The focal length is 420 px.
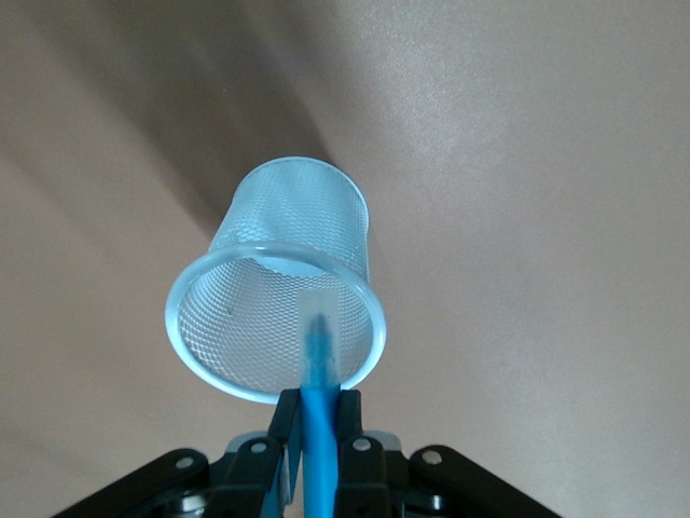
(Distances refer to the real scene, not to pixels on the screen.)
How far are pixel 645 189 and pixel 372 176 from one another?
6.17 inches

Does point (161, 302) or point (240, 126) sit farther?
point (161, 302)

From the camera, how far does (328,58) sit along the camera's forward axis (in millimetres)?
195

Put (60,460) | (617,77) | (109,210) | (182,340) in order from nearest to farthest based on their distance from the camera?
(182,340) → (617,77) → (109,210) → (60,460)

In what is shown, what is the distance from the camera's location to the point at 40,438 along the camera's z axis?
1.245 feet

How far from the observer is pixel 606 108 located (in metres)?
0.209

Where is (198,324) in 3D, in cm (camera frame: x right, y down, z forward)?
(-6.6, 2.8, 18.4)

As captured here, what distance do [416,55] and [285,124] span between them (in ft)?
0.236

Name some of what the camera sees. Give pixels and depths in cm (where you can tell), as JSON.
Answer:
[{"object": "blue marker", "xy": [318, 372], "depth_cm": 14.6}, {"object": "pale blue mesh cup", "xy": [275, 313]}]

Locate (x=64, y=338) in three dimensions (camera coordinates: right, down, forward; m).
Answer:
(-0.208, 0.057, 0.303)

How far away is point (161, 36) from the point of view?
7.42 inches

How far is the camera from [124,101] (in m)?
0.205

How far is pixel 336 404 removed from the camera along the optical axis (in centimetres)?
14.7

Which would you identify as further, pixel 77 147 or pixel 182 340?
pixel 77 147

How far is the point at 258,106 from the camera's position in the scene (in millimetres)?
207

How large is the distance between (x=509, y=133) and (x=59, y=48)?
0.221 metres

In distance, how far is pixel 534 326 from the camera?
29.9 centimetres

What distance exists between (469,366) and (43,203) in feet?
1.003
